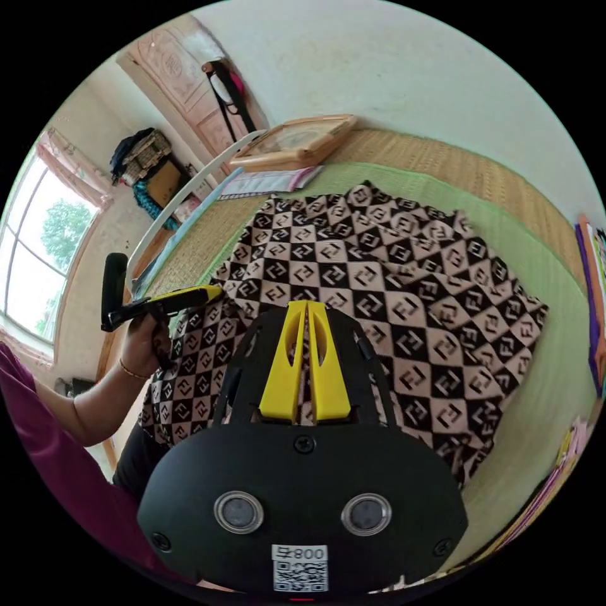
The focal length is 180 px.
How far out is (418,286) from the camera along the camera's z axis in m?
0.201

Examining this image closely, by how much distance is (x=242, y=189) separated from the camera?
0.436 meters

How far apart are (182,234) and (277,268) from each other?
48.1cm

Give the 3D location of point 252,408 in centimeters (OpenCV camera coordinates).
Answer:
(-2.1, 3.8, 5.9)

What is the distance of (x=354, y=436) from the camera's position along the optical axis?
4.6cm

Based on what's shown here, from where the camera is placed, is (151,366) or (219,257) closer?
(151,366)

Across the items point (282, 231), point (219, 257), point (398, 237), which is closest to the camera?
point (398, 237)

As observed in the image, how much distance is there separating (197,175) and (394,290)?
29.02 inches

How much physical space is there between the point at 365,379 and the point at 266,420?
4.4 centimetres

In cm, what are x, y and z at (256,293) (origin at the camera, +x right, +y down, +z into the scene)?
(-7.7, -2.4, 26.6)

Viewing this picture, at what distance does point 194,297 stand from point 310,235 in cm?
21.9

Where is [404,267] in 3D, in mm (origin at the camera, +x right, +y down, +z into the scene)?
(132, -55, 213)

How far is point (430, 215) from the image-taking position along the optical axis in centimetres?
22.8

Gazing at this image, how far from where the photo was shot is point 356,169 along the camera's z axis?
33.3 centimetres

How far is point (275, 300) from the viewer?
254mm

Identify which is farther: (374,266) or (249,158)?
(249,158)

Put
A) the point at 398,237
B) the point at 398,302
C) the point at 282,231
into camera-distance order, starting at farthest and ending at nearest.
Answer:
the point at 282,231 > the point at 398,237 > the point at 398,302

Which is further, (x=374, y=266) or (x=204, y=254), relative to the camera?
(x=204, y=254)

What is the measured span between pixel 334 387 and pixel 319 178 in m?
0.455

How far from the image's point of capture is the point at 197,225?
1.561ft

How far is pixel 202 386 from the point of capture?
0.807 ft

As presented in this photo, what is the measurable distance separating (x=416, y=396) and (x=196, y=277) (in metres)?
0.476

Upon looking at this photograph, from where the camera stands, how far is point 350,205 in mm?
286
